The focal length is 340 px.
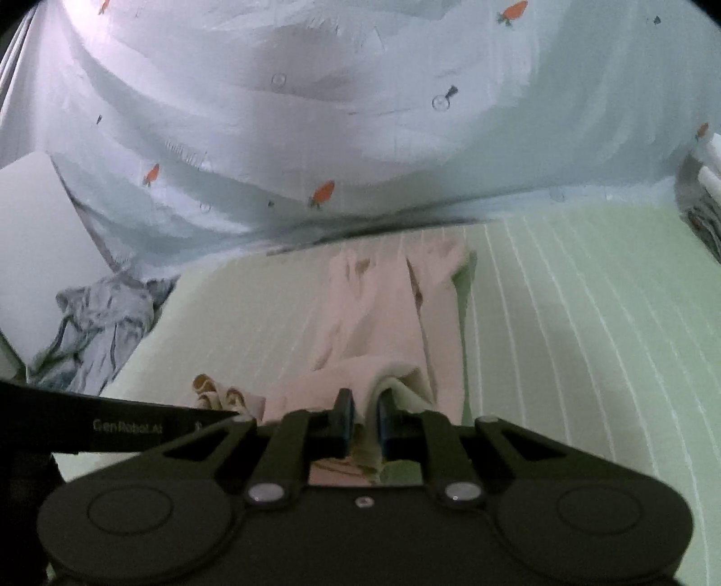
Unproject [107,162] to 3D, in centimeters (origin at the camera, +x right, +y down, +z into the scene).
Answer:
(-68.5, -39.4, 61.3)

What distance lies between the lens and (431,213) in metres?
0.61

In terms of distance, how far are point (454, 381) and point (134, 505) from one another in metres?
0.30

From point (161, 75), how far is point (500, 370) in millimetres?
823

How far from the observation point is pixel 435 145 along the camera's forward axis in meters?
0.50

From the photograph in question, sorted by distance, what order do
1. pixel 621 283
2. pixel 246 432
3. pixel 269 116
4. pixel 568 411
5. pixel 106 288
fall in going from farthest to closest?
pixel 106 288 > pixel 269 116 > pixel 621 283 > pixel 568 411 > pixel 246 432

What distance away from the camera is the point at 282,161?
56.7cm

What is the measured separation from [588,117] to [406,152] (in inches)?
13.62

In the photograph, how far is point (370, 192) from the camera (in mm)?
580

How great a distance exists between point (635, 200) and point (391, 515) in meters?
0.74

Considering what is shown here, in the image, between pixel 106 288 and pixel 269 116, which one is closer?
pixel 269 116

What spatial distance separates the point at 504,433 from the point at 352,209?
1.898 ft

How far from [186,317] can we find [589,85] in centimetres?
86.4

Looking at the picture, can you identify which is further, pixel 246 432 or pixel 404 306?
pixel 404 306

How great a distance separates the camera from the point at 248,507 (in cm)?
4.9

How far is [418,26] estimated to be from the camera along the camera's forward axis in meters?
0.40

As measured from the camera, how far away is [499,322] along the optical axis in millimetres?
363

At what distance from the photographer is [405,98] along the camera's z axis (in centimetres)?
47.2

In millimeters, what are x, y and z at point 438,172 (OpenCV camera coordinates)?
(122, -242, 538)

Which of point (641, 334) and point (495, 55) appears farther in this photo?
point (495, 55)

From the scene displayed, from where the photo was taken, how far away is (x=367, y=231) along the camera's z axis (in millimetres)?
655

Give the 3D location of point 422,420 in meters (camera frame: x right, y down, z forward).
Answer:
(0.015, 0.030, 0.088)

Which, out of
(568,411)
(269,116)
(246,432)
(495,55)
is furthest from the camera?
(269,116)
